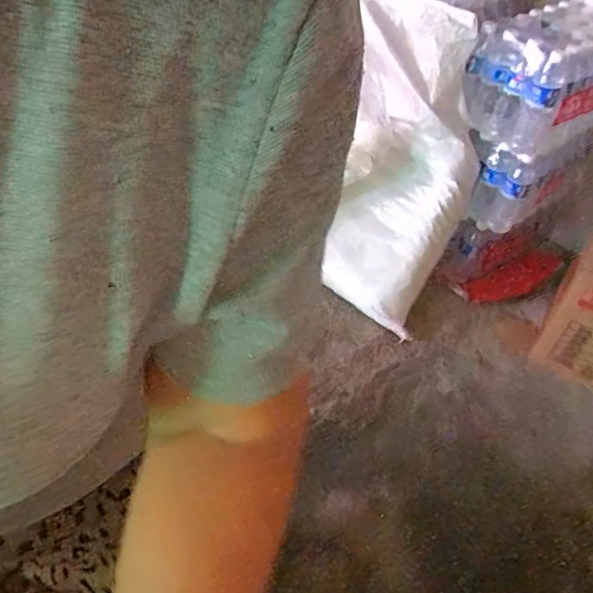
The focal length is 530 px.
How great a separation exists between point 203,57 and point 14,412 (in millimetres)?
130

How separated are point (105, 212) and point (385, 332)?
1.337 meters

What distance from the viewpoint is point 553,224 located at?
151.4 centimetres

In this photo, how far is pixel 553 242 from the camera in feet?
4.818

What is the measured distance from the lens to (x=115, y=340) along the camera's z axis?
0.189 meters

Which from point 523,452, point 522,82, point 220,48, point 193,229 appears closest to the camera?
point 220,48

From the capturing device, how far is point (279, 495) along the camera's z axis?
3.282 ft

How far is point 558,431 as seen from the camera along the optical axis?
1.380 m

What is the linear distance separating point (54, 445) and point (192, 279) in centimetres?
8.2

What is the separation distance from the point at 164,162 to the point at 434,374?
1380mm

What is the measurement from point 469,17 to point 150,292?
52.89 inches

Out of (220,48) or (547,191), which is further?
(547,191)

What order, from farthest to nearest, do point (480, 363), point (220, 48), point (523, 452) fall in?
point (480, 363) > point (523, 452) > point (220, 48)

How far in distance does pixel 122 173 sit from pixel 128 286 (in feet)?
0.130

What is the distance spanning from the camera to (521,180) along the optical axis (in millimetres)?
1368

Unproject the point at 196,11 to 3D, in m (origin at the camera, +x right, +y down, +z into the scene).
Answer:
(-0.028, -0.080, 0.148)

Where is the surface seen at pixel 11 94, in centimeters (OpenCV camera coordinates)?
(-7.5, -5.4, 14.0)

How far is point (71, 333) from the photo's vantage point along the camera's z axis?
0.177 m

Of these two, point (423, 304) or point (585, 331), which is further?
point (423, 304)

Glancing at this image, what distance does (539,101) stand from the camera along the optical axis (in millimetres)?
1203

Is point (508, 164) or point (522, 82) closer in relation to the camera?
point (522, 82)

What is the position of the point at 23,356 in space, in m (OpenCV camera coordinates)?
(-0.087, 0.019, 0.171)

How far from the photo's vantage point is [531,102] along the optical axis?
120.9 centimetres
